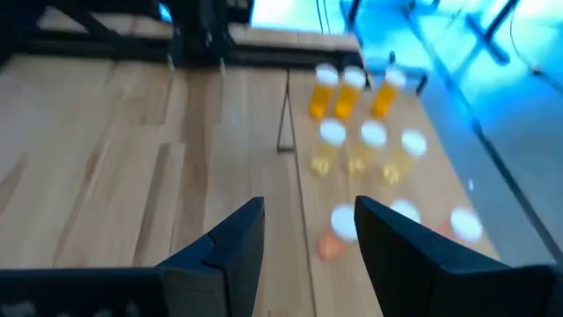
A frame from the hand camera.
the spot at <526, 39> distance to camera:
280.8 centimetres.
deeper object, the spot at <5, 239> vs the spot at <538, 190>:
The spot at <538, 190>.
the spot at <263, 67> distance from lens:
65.5 centimetres.
proximity winner the spot at <544, 79> vs the spot at <374, 118>:
The spot at <374, 118>.
the spot at <373, 96> depth value:
41.6 centimetres.
